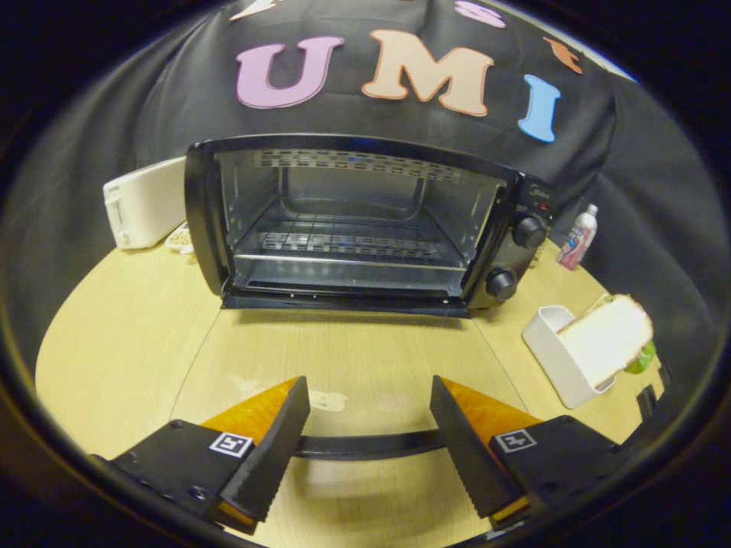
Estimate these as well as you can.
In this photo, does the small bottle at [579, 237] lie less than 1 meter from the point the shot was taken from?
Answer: Yes.
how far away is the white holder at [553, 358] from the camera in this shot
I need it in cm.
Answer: Roughly 20.6 centimeters from the viewpoint.
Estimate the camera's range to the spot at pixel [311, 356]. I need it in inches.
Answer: It's about 8.4 inches away.
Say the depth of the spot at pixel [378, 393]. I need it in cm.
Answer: It's 18.9 centimeters away.
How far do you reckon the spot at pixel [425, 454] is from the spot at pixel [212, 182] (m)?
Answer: Roughly 0.297 meters in a straight line.
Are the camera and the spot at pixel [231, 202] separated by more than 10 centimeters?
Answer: Yes.
